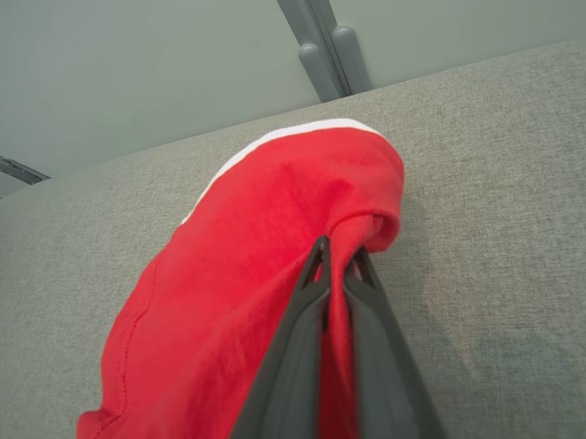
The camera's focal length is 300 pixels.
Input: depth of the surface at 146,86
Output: ~0.603 m
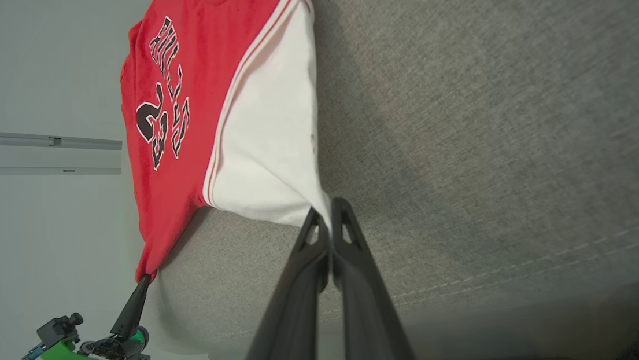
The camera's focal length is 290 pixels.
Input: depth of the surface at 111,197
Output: ~1.023 m
